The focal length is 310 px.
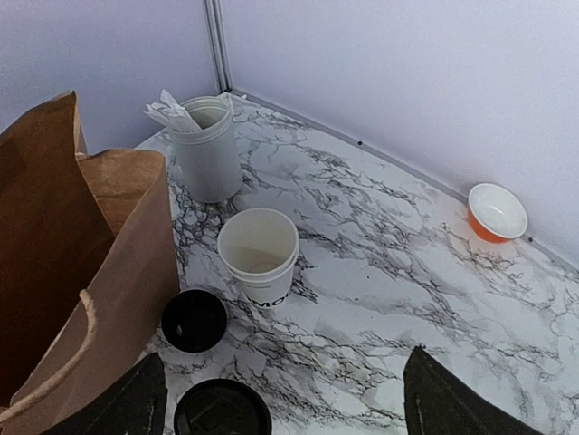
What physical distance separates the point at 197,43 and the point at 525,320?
92.4 cm

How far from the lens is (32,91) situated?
0.452m

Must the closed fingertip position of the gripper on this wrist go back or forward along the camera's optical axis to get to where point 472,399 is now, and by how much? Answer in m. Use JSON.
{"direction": "back", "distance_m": 0.034}

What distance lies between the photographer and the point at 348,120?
2.108ft

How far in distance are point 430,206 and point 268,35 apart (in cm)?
50.6

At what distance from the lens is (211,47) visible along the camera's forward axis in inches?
29.65

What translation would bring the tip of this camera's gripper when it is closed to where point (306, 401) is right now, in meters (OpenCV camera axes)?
(0.029, 0.175, 0.239)

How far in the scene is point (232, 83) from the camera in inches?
32.99

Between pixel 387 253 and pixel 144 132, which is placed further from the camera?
pixel 144 132

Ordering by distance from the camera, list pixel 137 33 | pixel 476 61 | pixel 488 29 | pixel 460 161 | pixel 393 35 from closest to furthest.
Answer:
pixel 488 29
pixel 476 61
pixel 393 35
pixel 460 161
pixel 137 33

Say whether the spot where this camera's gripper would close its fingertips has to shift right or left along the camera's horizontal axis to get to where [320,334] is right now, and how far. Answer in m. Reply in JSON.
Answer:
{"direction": "right", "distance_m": 0.050}

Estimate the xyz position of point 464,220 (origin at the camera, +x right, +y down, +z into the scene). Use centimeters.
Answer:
(32.5, 1.0, 49.1)

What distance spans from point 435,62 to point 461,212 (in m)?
0.266

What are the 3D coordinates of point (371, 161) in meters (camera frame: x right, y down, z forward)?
(0.177, -0.105, 0.594)

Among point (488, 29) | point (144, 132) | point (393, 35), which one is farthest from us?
point (144, 132)

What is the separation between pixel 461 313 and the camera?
386mm

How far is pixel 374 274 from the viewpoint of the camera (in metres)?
0.440

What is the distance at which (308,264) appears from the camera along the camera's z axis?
45.8 cm

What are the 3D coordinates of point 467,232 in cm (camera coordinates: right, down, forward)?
(32.1, 3.0, 47.5)

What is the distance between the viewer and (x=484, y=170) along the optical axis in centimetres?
47.8

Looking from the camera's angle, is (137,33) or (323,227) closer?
(323,227)

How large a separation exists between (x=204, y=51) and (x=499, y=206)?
78.2 centimetres

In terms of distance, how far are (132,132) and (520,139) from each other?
82.6cm

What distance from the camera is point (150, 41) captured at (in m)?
0.611

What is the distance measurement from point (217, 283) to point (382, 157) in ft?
1.327

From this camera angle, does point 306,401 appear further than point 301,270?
No

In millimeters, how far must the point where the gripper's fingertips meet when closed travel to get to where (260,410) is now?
182
